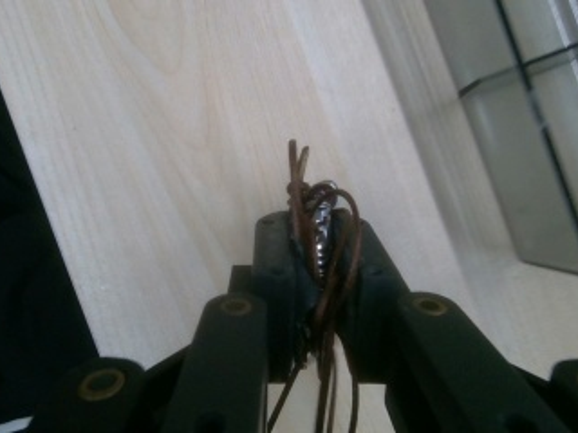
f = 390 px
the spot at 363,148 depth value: 6 inches
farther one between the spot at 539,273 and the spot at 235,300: The spot at 539,273
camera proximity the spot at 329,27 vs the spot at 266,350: The spot at 266,350
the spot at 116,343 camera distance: 6 inches
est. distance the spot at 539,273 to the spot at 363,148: 3 inches
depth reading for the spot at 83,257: 6 inches
